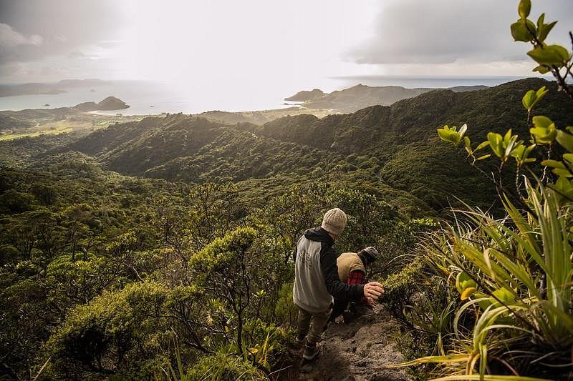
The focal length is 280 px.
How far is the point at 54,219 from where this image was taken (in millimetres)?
18312

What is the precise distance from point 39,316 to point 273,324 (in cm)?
653

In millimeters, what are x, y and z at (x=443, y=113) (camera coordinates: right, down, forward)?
(42257, -20792, 74250)

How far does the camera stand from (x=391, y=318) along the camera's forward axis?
341 centimetres

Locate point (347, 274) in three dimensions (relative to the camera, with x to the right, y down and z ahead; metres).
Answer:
(0.77, 1.06, 3.50)

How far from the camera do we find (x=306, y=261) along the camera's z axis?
112 inches

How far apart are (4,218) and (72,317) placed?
29996mm

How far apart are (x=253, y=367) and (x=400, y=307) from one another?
58.5 inches

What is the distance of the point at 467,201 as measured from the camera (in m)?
32.4

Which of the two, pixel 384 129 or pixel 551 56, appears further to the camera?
pixel 384 129

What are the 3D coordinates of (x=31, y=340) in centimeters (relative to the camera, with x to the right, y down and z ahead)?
(-554, 326, 599)

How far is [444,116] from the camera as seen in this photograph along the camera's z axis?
71.9 metres

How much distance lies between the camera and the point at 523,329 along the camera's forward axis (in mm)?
1114

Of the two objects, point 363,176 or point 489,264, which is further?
point 363,176

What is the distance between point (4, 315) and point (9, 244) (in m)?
11.9

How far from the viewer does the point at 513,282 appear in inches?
51.9

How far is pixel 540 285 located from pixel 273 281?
4.01 meters

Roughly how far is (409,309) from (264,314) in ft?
7.11

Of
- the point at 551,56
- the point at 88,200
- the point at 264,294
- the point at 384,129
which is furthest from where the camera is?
the point at 384,129

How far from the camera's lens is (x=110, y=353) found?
2.55 metres

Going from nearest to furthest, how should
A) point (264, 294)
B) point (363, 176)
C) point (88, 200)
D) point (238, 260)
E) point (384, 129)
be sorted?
point (238, 260), point (264, 294), point (88, 200), point (363, 176), point (384, 129)

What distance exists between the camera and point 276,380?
3.04 meters

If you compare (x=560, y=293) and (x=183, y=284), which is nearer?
(x=560, y=293)
